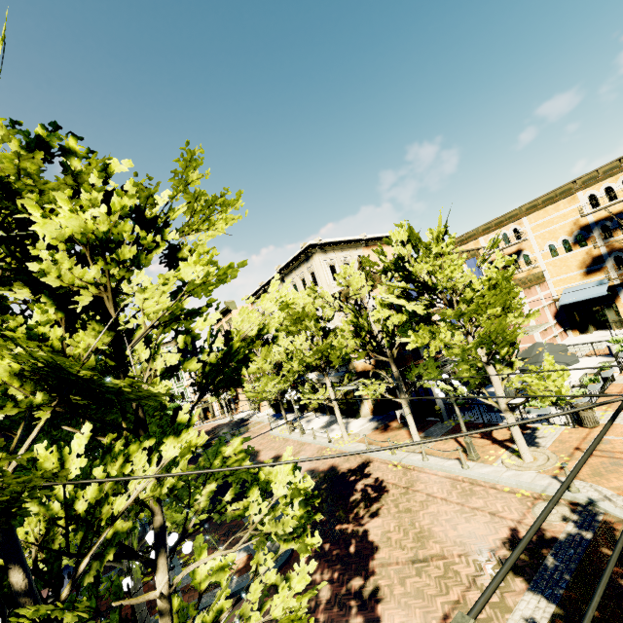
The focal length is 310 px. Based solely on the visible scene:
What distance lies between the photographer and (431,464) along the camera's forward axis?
1372 centimetres

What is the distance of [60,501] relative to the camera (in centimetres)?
477

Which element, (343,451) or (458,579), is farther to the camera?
(343,451)

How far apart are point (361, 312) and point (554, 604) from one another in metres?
12.5

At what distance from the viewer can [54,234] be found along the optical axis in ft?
10.2

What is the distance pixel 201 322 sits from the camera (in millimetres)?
4965

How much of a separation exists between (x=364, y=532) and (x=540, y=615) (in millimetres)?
5438

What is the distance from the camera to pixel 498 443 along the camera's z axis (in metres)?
13.8

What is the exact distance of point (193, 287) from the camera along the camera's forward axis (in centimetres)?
348

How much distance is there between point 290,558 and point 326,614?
114 inches

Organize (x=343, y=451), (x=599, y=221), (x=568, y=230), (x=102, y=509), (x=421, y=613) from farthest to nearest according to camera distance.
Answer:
(x=568, y=230) → (x=599, y=221) → (x=343, y=451) → (x=421, y=613) → (x=102, y=509)

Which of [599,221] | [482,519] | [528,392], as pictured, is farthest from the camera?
[599,221]

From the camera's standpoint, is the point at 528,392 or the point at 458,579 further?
the point at 528,392

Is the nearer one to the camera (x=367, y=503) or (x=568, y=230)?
(x=367, y=503)

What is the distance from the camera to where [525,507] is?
9.66 meters

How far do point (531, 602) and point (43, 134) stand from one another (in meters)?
12.3

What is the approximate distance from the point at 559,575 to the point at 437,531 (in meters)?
3.27

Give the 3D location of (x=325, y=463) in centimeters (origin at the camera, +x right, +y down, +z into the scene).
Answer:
(81, 876, 1791)

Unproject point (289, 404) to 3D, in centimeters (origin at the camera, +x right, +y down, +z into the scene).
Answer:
(-249, 1059, 3547)

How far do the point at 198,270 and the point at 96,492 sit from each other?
3.62 meters

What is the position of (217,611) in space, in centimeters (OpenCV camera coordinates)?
(-146, 467, 484)

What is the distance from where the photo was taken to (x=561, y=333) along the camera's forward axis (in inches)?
1032

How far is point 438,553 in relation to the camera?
29.4ft
